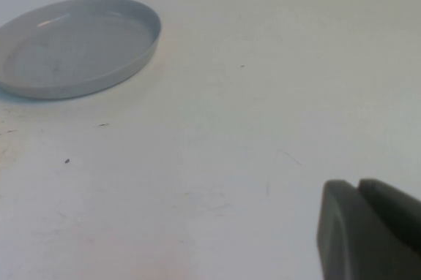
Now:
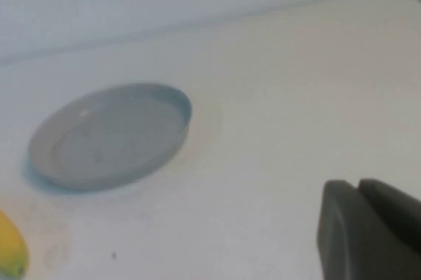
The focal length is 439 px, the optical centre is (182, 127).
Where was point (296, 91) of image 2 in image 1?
[269, 18]
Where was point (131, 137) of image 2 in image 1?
[93, 51]
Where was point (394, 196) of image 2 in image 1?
on the gripper
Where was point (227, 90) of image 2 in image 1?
[198, 12]
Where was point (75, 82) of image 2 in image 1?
out of view
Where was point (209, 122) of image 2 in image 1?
[176, 42]
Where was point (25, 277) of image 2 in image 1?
out of view
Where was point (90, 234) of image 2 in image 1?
[42, 142]
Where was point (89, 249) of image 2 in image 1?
[40, 156]
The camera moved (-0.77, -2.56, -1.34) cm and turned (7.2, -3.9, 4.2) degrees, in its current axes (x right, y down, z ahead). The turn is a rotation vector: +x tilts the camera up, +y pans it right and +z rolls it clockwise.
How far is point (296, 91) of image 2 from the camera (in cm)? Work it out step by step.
Same point in image 1: (269, 18)
Lens distortion: small
Without the rotation = (269, 18) rotated by (-7.2, 3.9, -4.2) degrees = (292, 67)
Parallax in y = 67 - 91 = -24 px
Pixels from centre = 67 - 127 = -60 px
Depth = (focal length * move down - pixels from centre * move ahead) / parallax = (439 * (-2.56) - (-60) * (-1.34)) / (-24) = (-1123.84 - 80.4) / (-24) = -1204.24 / (-24) = 50.2 cm
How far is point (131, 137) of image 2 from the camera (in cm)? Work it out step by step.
Same point in image 1: (93, 51)
Lens distortion: small
Without the rotation = (93, 51) rotated by (-7.2, 3.9, -4.2) degrees = (121, 113)
Parallax in y = 113 - 137 = -24 px
Pixels from centre = 113 - 127 = -14 px
Depth = (focal length * move down - pixels from centre * move ahead) / parallax = (439 * (-2.56) - (-14) * (-1.34)) / (-24) = (-1123.84 - 18.76) / (-24) = -1142.6 / (-24) = 47.6 cm
